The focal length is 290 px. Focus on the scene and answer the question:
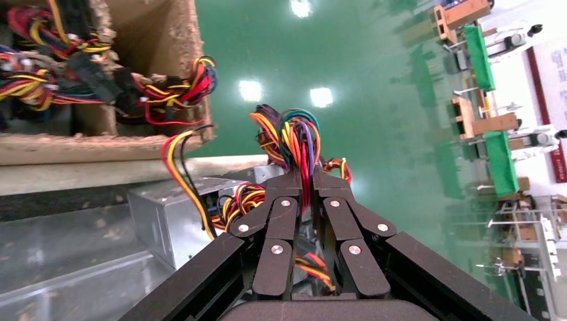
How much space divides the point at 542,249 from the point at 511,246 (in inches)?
17.25

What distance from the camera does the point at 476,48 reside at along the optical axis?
15.806 feet

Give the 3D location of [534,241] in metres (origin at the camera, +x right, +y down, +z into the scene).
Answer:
(4.463, 1.399, 5.169)

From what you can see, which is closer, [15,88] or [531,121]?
[15,88]

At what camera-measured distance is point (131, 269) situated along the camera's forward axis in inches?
17.78

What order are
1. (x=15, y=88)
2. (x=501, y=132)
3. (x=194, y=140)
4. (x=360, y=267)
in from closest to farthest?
(x=360, y=267), (x=15, y=88), (x=194, y=140), (x=501, y=132)

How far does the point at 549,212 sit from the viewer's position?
5.025 meters

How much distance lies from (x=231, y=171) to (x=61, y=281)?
0.279 m

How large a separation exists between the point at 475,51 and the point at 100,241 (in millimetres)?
5926

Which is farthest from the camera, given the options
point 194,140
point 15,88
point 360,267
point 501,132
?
point 501,132

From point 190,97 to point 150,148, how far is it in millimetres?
79

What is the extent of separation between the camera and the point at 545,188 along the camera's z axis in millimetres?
5042

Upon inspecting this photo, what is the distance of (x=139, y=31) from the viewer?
42.7 cm

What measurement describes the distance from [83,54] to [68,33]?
2.6cm

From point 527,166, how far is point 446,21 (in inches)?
115.76

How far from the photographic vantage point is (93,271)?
1.382 feet

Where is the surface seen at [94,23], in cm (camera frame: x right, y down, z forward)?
(-20.4, -15.1, 30.9)

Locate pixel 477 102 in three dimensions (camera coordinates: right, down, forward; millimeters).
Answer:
(3472, -1104, 5236)

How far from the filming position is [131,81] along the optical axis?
13.10 inches

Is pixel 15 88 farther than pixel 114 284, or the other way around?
pixel 114 284

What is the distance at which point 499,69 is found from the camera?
5.363 meters

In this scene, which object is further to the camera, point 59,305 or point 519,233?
point 519,233

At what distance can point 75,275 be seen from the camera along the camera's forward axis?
0.409 m
